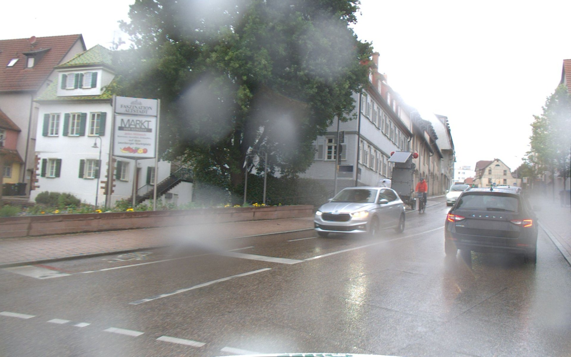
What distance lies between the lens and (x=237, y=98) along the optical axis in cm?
1886

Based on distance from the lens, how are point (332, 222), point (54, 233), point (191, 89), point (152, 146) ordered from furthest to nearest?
point (191, 89), point (152, 146), point (332, 222), point (54, 233)

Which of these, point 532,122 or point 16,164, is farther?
point 16,164

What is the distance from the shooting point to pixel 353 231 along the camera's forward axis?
44.7ft

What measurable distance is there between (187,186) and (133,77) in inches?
861

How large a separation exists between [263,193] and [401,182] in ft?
36.8

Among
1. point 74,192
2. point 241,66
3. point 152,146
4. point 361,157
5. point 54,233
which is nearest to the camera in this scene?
point 54,233

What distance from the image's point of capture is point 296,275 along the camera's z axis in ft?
25.5

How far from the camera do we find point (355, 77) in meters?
22.4

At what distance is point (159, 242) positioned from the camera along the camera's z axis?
37.4 feet

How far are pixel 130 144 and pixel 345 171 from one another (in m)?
15.7

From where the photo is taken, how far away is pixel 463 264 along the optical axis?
362 inches

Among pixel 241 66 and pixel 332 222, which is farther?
pixel 241 66

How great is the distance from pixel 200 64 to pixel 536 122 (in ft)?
98.7

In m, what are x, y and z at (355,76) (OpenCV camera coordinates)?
(3.08, -4.45, 22.55)

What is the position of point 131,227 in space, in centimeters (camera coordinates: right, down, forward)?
(-449, 141, 1358)

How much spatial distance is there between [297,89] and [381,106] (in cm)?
1563

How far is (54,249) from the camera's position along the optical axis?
32.4ft

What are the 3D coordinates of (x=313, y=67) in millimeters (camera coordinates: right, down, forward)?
(951, -4126, 19297)

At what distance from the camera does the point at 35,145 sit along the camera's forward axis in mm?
44098

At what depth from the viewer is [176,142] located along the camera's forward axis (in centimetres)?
2137

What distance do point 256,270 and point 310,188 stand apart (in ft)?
55.4

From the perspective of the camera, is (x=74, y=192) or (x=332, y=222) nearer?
(x=332, y=222)
